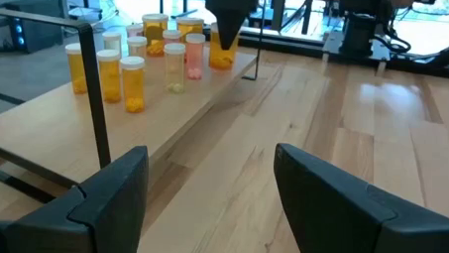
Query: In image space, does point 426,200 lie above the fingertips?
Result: no
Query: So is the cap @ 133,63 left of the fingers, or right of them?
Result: left
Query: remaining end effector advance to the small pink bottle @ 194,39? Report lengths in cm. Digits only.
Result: 35.7
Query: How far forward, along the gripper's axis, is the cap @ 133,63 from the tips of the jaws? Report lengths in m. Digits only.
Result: 0.262
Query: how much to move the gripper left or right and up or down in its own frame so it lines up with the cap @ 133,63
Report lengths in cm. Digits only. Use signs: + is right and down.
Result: (-6.6, 2.7)
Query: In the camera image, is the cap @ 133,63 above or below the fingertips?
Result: above
